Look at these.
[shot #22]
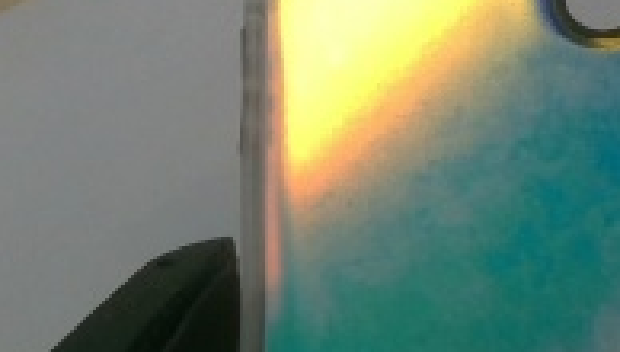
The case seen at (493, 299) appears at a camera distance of 0.082m.
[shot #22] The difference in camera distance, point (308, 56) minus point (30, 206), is -0.167m.
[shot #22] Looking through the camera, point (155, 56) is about 0.311m away.
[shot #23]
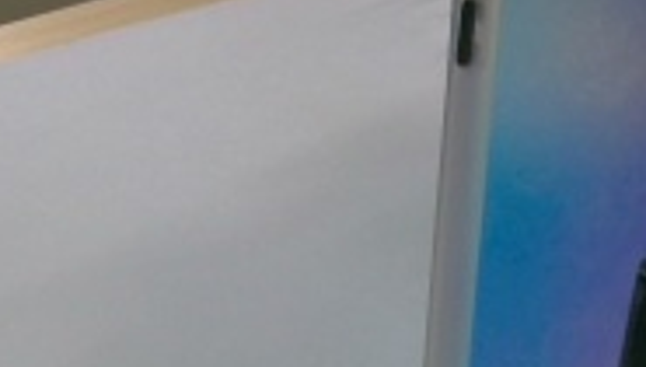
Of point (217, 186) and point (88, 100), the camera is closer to point (217, 186).
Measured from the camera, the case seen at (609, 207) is 0.148m away.
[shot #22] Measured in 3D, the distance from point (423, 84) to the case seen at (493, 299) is 0.031m.
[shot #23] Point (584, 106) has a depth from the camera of 0.139m.
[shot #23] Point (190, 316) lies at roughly 0.233m from the camera.
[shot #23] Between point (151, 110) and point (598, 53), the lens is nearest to point (598, 53).
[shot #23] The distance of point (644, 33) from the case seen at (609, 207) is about 0.031m.
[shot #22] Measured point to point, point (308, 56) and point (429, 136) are 0.021m apart.
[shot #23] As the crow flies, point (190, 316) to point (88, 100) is 0.150m.
